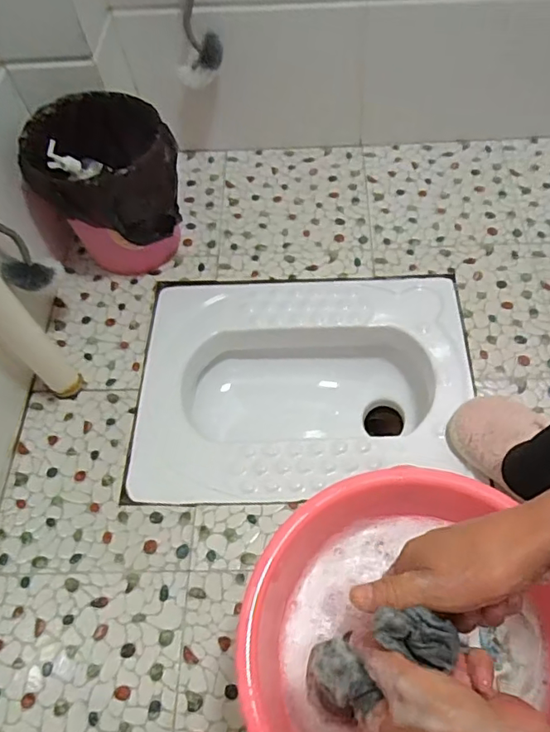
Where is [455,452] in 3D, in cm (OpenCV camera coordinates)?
(28.0, 13.4, 81.4)

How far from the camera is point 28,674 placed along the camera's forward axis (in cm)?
70.6

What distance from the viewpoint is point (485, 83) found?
114.2 cm

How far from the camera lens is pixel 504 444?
725 millimetres

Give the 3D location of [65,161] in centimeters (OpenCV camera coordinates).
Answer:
(-35.9, -35.1, 97.8)

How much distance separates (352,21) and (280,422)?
73.6cm

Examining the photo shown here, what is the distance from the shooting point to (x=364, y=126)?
4.052 feet

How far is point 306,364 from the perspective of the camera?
1.036 metres

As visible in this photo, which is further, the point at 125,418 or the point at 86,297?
the point at 86,297

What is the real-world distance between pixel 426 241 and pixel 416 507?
647 mm

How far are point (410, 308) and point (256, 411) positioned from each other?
34.2cm

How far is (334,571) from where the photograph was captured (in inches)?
21.36

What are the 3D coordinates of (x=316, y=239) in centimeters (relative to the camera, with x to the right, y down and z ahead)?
(8.5, -24.8, 107.3)

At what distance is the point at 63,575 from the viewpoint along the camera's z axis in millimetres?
772

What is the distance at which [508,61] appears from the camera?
1.083 metres

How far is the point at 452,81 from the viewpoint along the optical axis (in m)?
1.132

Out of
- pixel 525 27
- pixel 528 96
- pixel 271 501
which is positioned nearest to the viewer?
pixel 271 501

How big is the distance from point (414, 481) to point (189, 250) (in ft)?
2.381

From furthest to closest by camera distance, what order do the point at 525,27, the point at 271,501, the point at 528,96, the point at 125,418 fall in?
the point at 528,96
the point at 525,27
the point at 125,418
the point at 271,501

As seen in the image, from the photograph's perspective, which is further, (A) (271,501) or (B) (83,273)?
(B) (83,273)

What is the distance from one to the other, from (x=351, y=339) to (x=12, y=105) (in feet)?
2.279

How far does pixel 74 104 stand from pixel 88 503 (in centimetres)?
65.0
